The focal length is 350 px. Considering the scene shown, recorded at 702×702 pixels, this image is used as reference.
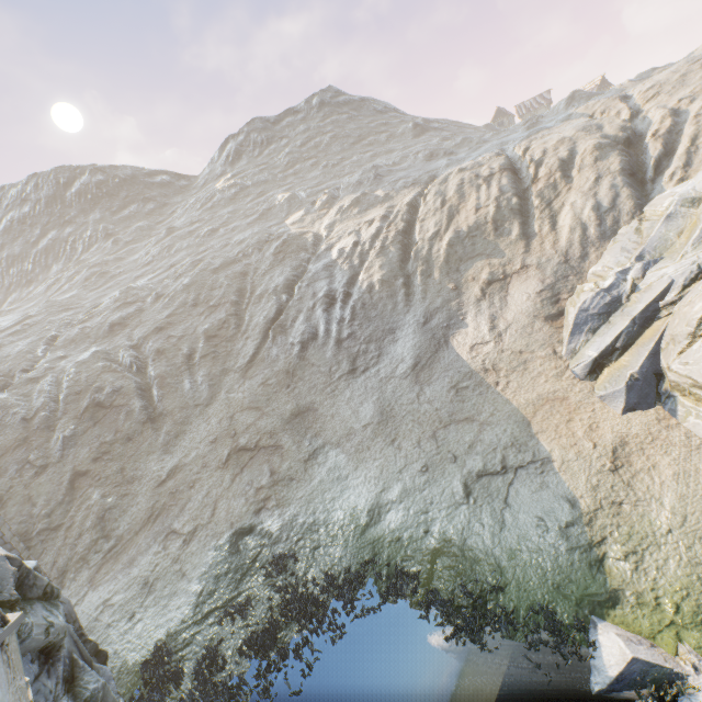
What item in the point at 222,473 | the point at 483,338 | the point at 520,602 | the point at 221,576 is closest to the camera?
the point at 520,602

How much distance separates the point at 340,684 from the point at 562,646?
5.72 m

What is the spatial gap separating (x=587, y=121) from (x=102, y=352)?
157 feet

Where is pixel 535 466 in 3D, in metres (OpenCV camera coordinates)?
(6.73, 4.21, 12.78)

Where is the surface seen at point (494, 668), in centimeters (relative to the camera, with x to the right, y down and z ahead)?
(345, 766, 847)

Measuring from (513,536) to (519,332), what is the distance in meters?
10.9

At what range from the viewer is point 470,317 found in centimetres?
2161

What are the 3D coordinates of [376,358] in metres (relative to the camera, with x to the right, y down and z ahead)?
(1.66, 0.46, 22.58)

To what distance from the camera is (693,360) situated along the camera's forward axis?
11.9 metres

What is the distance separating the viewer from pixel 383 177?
49.9 meters

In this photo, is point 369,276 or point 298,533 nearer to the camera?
point 298,533

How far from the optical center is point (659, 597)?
8.37m

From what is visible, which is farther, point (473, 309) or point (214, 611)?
point (473, 309)

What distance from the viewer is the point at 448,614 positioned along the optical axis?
9.94m

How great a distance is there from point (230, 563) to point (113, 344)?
27.0m

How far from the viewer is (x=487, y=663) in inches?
340

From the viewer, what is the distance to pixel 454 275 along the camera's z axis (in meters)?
24.9

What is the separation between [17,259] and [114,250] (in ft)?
90.5

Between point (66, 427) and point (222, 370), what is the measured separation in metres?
10.7

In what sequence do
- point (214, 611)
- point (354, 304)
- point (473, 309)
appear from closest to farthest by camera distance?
point (214, 611)
point (473, 309)
point (354, 304)

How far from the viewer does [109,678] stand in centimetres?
1053

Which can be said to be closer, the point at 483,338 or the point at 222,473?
the point at 222,473

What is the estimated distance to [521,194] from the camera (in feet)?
92.3
